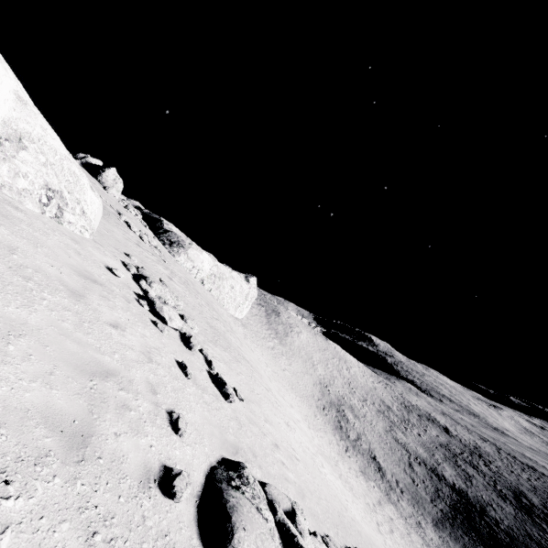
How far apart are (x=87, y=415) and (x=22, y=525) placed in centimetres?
177

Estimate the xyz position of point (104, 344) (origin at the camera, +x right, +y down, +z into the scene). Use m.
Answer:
(-3.60, 1.49, 6.21)

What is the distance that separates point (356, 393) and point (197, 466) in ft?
210

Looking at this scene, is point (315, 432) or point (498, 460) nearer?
point (315, 432)

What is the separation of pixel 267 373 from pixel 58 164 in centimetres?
3106

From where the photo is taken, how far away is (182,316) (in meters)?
13.6

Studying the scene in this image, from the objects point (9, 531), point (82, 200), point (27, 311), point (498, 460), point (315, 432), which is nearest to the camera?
point (9, 531)

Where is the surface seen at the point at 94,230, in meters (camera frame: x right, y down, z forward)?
(-7.81, -1.89, 12.66)

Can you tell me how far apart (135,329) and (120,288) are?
7.93ft

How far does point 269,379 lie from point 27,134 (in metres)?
29.2

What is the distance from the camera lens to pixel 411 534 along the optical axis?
96.3 feet

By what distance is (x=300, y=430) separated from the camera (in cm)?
2214

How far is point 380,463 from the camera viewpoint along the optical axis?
141 feet

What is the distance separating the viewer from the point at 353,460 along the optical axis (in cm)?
3928

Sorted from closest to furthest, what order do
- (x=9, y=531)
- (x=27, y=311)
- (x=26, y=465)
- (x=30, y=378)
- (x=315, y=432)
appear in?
1. (x=9, y=531)
2. (x=26, y=465)
3. (x=30, y=378)
4. (x=27, y=311)
5. (x=315, y=432)

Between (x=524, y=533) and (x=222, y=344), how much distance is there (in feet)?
173

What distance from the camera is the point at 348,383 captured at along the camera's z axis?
65.9 m

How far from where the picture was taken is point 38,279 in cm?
596

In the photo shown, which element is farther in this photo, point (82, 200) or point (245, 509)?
point (82, 200)

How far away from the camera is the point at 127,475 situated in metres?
3.98

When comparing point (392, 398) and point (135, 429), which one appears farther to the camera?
point (392, 398)

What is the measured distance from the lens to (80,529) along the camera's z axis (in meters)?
2.89

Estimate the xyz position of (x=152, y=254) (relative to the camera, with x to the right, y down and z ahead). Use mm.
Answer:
(-9646, -1554, 23121)
